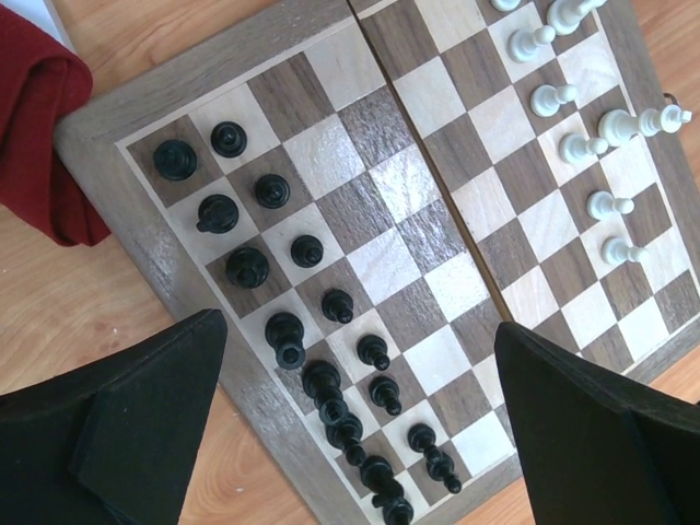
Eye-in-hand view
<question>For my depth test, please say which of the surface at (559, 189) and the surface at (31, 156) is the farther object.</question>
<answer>surface at (559, 189)</answer>
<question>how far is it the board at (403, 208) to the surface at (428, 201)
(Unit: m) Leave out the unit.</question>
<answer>0.014</answer>
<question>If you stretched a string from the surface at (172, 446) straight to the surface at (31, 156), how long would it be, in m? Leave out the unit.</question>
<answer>0.144</answer>
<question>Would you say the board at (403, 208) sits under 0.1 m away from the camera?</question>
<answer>No.</answer>
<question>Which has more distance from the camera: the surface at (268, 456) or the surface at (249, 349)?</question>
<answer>surface at (268, 456)</answer>
